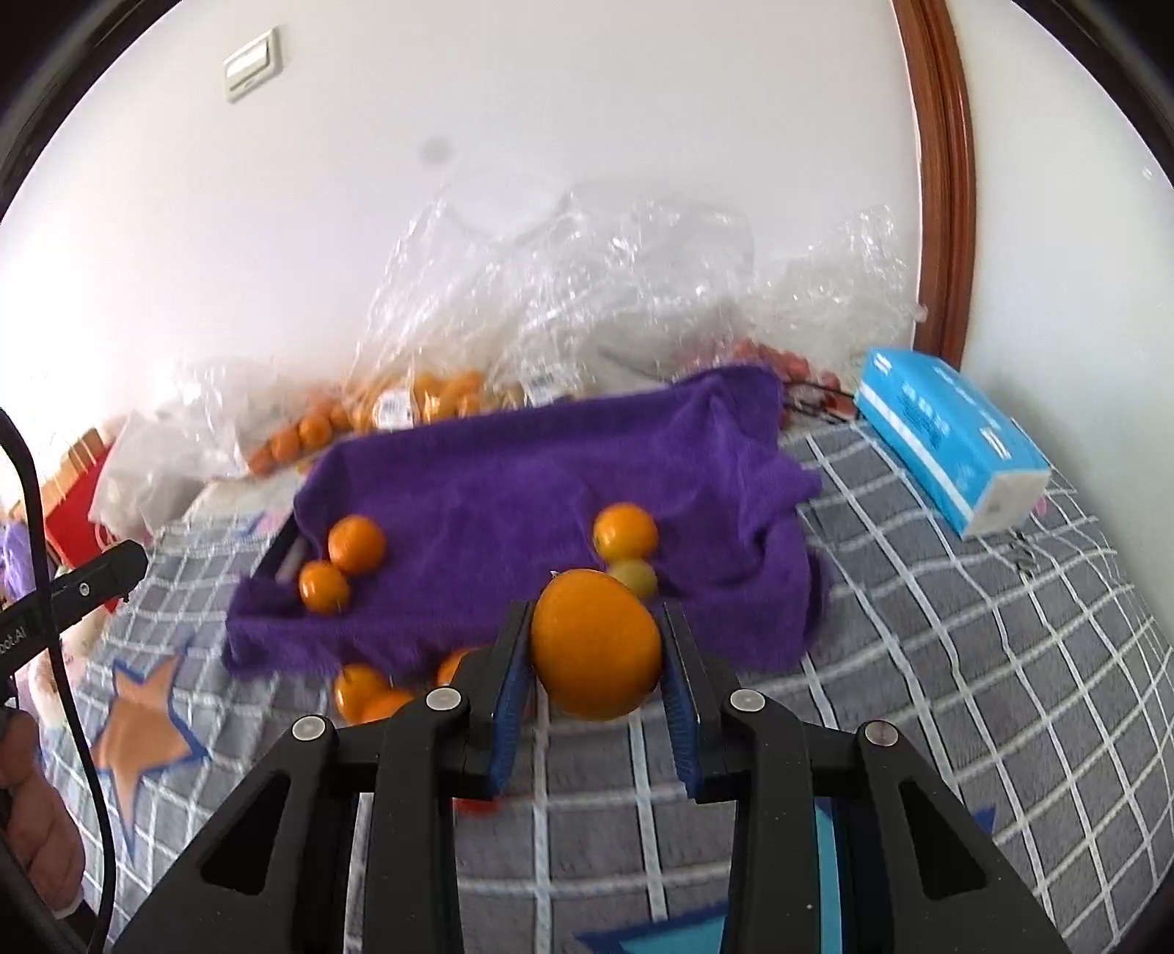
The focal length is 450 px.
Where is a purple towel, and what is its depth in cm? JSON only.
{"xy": [483, 505], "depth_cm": 31.1}
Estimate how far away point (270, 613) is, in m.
0.229
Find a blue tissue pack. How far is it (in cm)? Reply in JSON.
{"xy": [968, 455], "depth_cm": 20.3}
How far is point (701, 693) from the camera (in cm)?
8.2
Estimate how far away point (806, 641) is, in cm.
19.1
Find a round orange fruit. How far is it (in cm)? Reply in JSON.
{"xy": [593, 637], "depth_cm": 10.2}
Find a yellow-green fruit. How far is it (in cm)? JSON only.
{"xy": [642, 571], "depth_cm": 21.6}
